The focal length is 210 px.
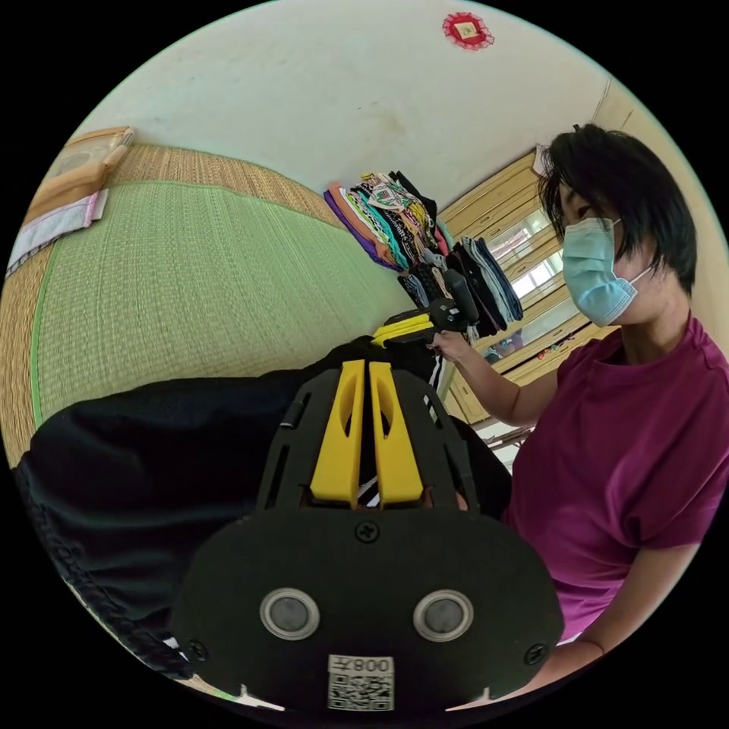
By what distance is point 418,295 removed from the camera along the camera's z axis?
1.081 metres

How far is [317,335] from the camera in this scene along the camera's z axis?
422mm

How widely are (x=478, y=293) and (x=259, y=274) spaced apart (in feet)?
3.240

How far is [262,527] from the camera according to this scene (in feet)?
0.150

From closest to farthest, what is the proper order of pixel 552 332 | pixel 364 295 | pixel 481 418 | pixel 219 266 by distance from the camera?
pixel 219 266, pixel 364 295, pixel 552 332, pixel 481 418

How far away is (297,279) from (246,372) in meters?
0.278

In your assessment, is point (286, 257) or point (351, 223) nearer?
point (286, 257)

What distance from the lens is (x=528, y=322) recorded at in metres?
1.817

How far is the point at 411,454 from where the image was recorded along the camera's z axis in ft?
0.241

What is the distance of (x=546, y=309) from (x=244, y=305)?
2.478 meters

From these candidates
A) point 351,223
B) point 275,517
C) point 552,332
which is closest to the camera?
point 275,517

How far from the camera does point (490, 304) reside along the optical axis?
953mm

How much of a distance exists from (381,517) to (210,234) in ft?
1.692

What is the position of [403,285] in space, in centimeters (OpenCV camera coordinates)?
(18.9, -46.3, 111.1)

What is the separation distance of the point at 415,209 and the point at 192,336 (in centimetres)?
100.1

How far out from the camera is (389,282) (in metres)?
0.988

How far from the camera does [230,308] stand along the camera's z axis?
28.9 centimetres

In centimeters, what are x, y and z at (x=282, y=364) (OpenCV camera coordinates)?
(-13.7, -0.9, 32.4)

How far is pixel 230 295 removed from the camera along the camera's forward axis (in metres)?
0.297

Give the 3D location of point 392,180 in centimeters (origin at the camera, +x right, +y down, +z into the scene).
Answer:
(11.6, -92.2, 78.9)

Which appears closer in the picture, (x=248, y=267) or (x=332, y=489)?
(x=332, y=489)

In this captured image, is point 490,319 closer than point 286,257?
No

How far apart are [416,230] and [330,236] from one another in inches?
16.60
